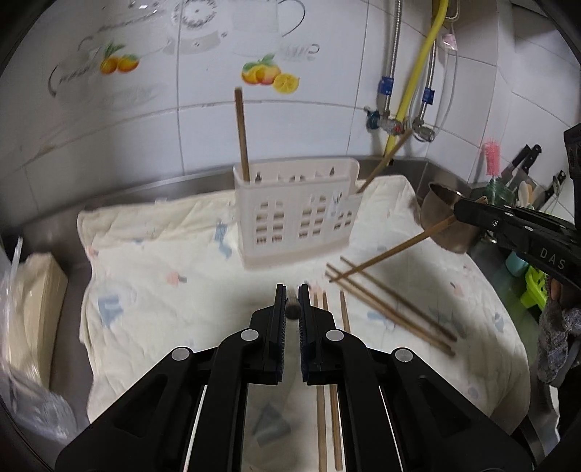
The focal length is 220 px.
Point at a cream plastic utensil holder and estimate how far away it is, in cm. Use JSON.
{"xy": [293, 222], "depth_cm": 30.2}
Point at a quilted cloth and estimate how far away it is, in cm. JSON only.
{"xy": [163, 289], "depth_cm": 27.7}
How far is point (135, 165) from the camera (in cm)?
28.4
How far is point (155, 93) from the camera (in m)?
0.232
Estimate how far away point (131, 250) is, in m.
0.302
